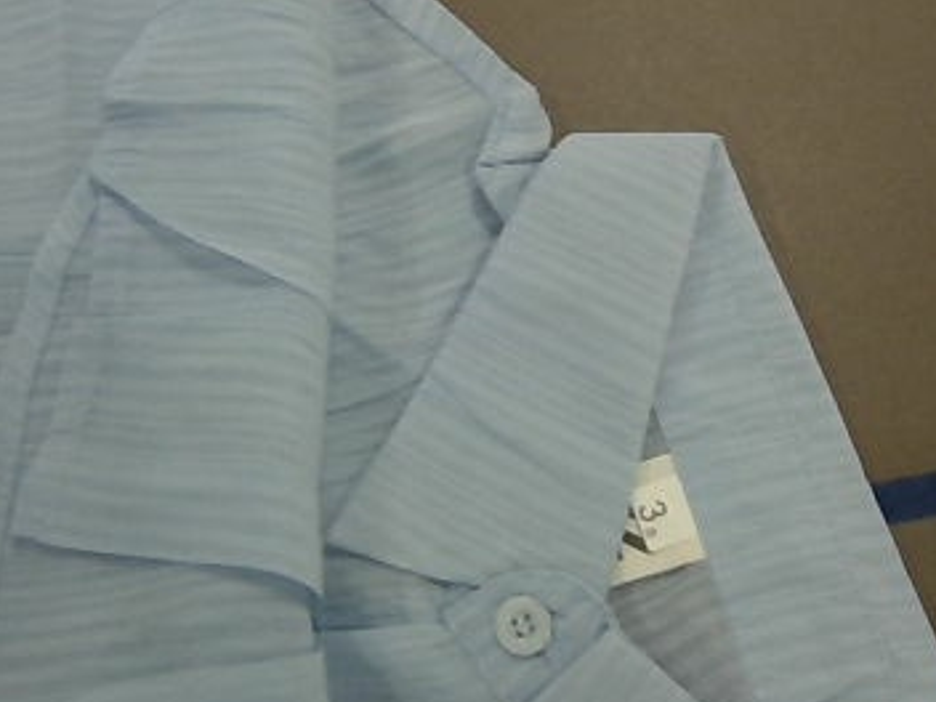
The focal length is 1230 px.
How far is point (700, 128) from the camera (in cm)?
31.6
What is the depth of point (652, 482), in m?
0.277
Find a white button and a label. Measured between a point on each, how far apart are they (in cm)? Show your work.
White button: pixel (522, 618), depth ≈ 26.3 cm
Label: pixel (658, 543), depth ≈ 27.1 cm
Gap across the image ≈ 3.4 cm
Depth gap = 27.1 - 26.3 = 0.8 cm
Total distance = √(gap across the image² + depth gap²) = √(3.4² + 0.8²) = 3.5 cm
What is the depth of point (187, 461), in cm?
27.9
